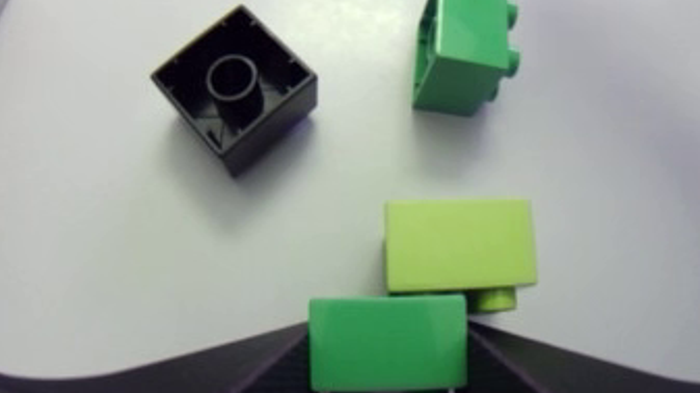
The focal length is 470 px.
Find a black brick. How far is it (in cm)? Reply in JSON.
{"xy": [233, 86], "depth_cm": 11.9}
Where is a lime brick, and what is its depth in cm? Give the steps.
Location: (460, 242)
Edges: (385, 254), (534, 254)
Apparent size = 534 - 385 = 149 px
Actual size ≈ 3.1 cm
Distance from the camera = focal length × actual size / apparent size = 470 × 3.1 / 149 = 9.8 cm
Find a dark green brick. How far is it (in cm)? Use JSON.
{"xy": [389, 344], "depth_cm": 8.9}
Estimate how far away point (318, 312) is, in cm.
8.9
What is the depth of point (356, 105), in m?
0.14
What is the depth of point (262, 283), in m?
0.12
